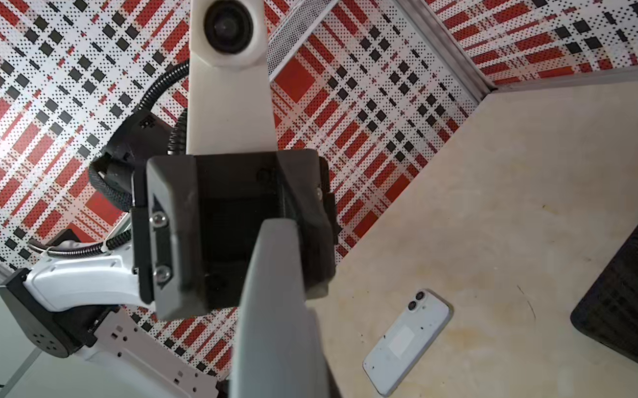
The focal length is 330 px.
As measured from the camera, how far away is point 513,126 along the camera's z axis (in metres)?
0.635

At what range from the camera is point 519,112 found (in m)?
0.649

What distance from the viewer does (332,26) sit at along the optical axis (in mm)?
728

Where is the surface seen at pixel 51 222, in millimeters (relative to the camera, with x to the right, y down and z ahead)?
(-594, 49, 667)

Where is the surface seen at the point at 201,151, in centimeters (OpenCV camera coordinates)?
(-5.7, -2.2, 15.4)

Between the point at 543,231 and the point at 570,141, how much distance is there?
0.154 m

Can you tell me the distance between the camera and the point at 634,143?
446 mm

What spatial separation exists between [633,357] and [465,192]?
13.14 inches

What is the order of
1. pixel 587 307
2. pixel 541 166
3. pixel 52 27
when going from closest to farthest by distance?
pixel 587 307 < pixel 541 166 < pixel 52 27

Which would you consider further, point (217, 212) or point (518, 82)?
point (518, 82)

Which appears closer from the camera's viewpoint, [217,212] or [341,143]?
[217,212]

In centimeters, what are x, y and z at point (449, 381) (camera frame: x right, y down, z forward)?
(15.0, 20.1, 41.6)

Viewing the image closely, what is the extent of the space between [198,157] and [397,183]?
2.425ft

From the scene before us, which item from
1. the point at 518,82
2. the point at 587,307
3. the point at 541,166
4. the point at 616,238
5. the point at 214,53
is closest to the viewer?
the point at 214,53

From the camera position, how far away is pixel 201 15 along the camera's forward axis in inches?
5.53

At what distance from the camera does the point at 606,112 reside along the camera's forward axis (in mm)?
507

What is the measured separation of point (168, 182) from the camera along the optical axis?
0.116m

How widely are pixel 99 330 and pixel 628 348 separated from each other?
21.53 inches

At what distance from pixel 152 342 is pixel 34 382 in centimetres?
61.8

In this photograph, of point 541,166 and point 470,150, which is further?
point 470,150

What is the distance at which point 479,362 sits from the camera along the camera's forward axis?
1.335ft

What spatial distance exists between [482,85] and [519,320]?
0.578 metres

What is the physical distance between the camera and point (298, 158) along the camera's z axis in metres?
0.146
